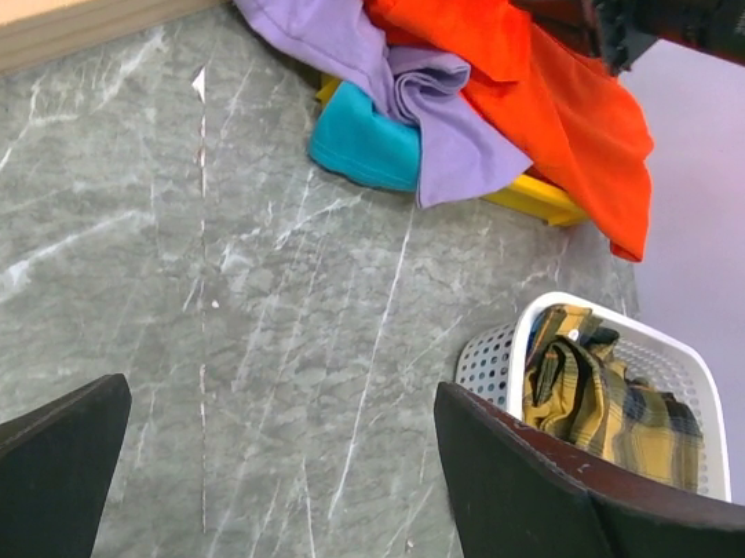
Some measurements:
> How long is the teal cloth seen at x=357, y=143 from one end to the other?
8.4 centimeters.
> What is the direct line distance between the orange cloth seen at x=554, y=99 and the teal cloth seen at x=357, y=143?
22.1 centimeters.
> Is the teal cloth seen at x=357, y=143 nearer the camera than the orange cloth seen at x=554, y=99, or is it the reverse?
The teal cloth.
